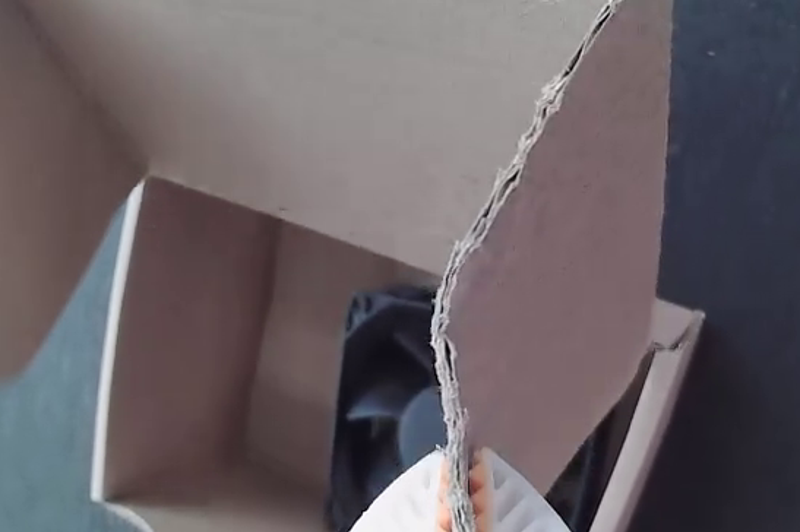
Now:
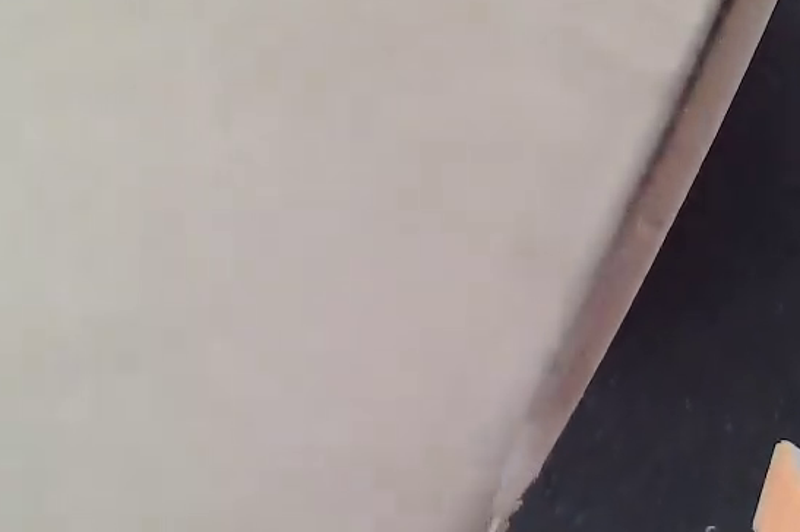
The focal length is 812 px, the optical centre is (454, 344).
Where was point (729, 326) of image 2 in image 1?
out of view
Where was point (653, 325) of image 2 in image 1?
out of view
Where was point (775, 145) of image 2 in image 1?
[716, 467]
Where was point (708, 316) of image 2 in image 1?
out of view
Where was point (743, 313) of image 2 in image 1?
out of view
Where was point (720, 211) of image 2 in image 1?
[677, 515]
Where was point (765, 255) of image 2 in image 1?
out of view
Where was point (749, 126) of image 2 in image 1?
[697, 456]
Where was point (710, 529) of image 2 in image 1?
out of view
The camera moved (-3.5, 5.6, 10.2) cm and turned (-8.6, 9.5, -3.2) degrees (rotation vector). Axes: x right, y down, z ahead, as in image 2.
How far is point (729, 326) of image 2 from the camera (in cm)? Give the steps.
In image 1: out of view, so can't triangulate
Depth ≈ 19.6 cm
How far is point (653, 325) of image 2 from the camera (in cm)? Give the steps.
In image 1: out of view, so can't triangulate
Depth ≈ 20.1 cm
